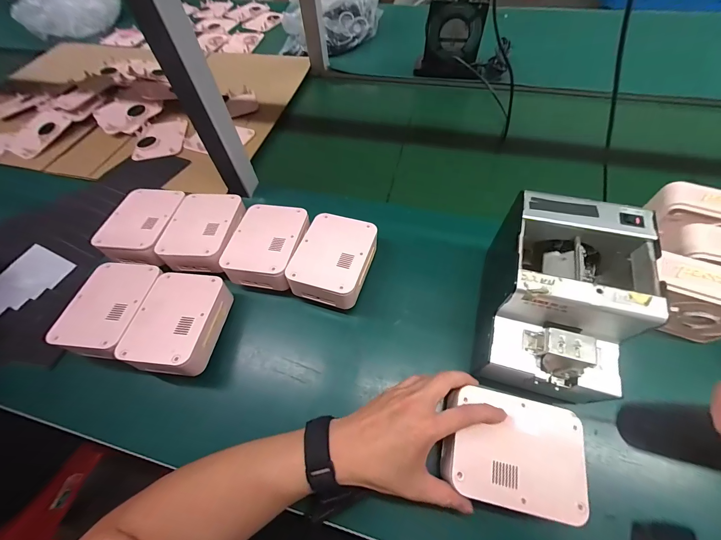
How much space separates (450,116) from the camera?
0.810 metres

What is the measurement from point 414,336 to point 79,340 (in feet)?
1.649

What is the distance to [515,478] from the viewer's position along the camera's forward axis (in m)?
0.290

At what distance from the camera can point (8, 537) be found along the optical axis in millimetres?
539

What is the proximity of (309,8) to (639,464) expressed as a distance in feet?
3.011

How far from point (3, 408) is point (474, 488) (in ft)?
2.184

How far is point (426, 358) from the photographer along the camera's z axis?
0.582 meters

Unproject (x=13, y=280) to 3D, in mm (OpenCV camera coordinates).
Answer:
(-593, 18, 528)

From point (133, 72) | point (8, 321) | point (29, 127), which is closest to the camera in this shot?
point (8, 321)

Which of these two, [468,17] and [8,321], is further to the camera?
[468,17]

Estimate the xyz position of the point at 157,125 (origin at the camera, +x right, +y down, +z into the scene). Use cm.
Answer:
(-44.4, -31.8, 67.7)

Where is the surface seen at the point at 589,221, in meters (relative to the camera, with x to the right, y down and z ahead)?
(0.231, -0.049, 0.312)

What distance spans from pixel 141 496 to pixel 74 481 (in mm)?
514

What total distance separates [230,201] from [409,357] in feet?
1.367

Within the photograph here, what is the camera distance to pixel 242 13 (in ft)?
3.118

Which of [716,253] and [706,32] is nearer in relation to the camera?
[716,253]

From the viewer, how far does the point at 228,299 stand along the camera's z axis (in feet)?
1.442

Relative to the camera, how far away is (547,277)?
28.7 centimetres

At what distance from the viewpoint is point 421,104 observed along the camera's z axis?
779 millimetres

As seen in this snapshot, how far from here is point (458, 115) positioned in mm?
812

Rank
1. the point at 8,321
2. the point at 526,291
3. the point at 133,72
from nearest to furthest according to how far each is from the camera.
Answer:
the point at 526,291, the point at 8,321, the point at 133,72

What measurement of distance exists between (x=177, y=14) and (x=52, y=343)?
423mm

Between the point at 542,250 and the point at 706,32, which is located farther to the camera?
the point at 706,32
